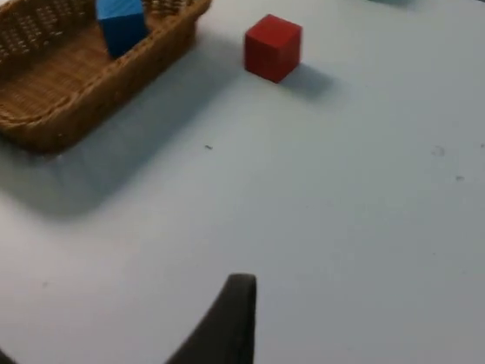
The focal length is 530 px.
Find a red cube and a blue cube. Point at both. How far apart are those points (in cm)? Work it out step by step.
Red cube: at (274, 49), depth ≈ 58.5 cm
Blue cube: at (120, 20), depth ≈ 59.7 cm
Offset across the image ≈ 17.6 cm
Depth offset = 59.7 - 58.5 = 1.2 cm
Straight-line distance = sqrt(offset across the image^2 + depth offset^2) = sqrt(17.6^2 + 1.2^2) = 17.6 cm
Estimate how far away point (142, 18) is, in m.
0.605
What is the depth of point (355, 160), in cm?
53.2
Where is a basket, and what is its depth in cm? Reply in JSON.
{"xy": [166, 29], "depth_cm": 57.7}
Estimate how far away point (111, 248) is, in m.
0.462
